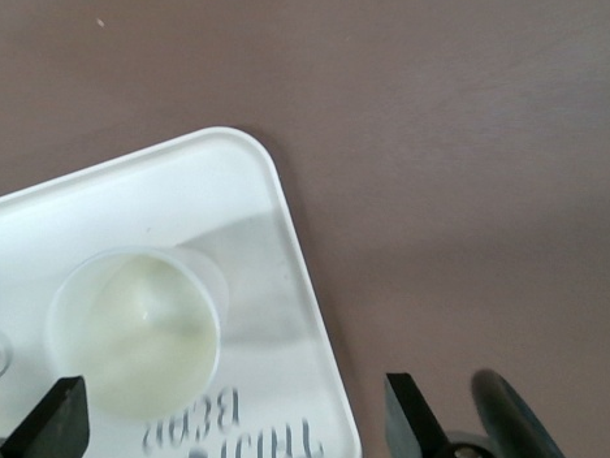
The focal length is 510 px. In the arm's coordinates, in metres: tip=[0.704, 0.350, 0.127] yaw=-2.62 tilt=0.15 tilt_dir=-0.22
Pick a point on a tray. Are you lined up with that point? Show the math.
Tray: at (269, 437)
Spot straight below the gripper: (272, 299)
Gap right in the picture ≈ -0.003 m
Gap up in the picture ≈ -0.081 m
Picture right, in the arm's axes = (cos(yaw), sin(yaw)) = (cos(-2.62), sin(-2.62)) = (-0.867, -0.498)
Picture up, in the arm's axes = (-sin(yaw), cos(yaw)) = (0.498, -0.867)
Move = gap right × picture right + gap up × picture up = -0.003 × (-0.867, -0.498) + (-0.081) × (0.498, -0.867) = (-0.038, 0.072) m
Target = tip + move = (0.704, 0.350) + (-0.038, 0.072) = (0.666, 0.422) m
Distance to move = √((-0.038)² + 0.072²) = 0.081 m
Lined up (within 0.02 m)? 0.081 ≥ 0.02, so no
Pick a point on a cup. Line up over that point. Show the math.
Cup: at (137, 314)
Spot straight below the gripper: (272, 299)
Gap right in the picture ≈ -0.080 m
Gap up in the picture ≈ -0.009 m
Picture right, in the arm's axes = (cos(yaw), sin(yaw)) = (cos(-2.62), sin(-2.62)) = (-0.867, -0.498)
Picture up, in the arm's axes = (-sin(yaw), cos(yaw)) = (0.498, -0.867)
Move = gap right × picture right + gap up × picture up = -0.080 × (-0.867, -0.498) + (-0.009) × (0.498, -0.867) = (0.065, 0.048) m
Target = tip + move = (0.704, 0.350) + (0.065, 0.048) = (0.769, 0.398) m
Distance to move = √(0.065² + 0.048²) = 0.081 m
Lined up before moving (within 0.02 m)? 0.081 ≥ 0.02, so no
